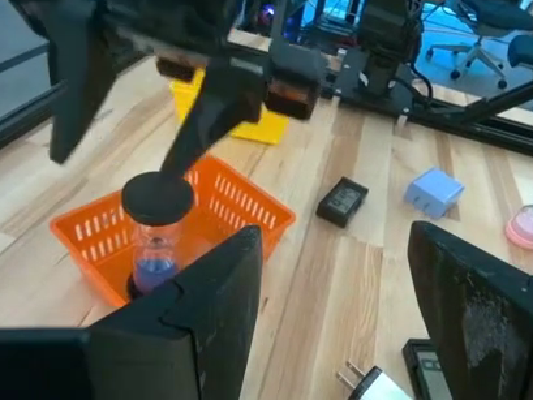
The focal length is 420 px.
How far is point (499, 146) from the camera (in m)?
0.655
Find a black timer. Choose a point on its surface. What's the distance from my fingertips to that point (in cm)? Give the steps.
Where the fingertips would meet: pixel (341, 243), depth: about 11.0 cm
Black timer: pixel (342, 202), depth: about 44.8 cm
Ahead = object depth - fingertip depth = 44.8 - 11.0 = 33.8 cm
Right of the fingertips: about 3.2 cm
Down from the fingertips: about 1.6 cm
Distance = sqrt(ahead^2 + right^2 + down^2) = sqrt(33.8^2 + 3.2^2 + 1.6^2) = 34.0 cm
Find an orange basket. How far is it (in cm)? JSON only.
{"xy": [235, 205], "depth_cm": 38.9}
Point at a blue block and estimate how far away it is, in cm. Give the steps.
Location: (434, 190)
Edge pixels: (416, 180), (451, 205)
Span in the image = sqrt((451 - 416)^2 + (205 - 180)^2) = 43 px
Actual span: about 4.7 cm
Distance = focal length * actual span / span in the image = 420 * 4.7 / 43 = 45.9 cm
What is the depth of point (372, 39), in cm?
60.5
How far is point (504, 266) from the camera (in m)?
0.079
